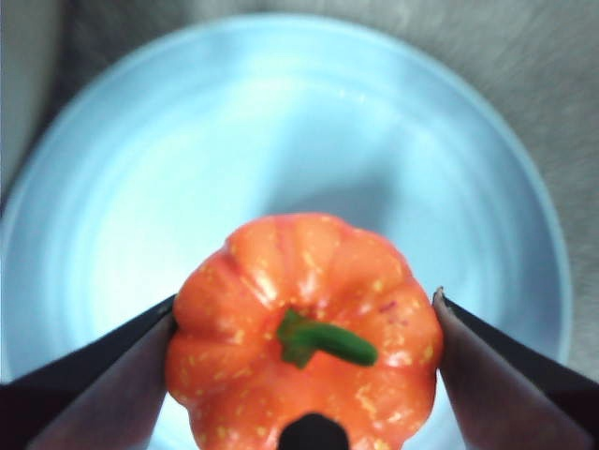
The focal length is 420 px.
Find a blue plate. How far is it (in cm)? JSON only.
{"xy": [236, 121], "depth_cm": 16.8}
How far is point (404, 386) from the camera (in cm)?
10.6
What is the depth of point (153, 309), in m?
0.12
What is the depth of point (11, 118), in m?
0.13
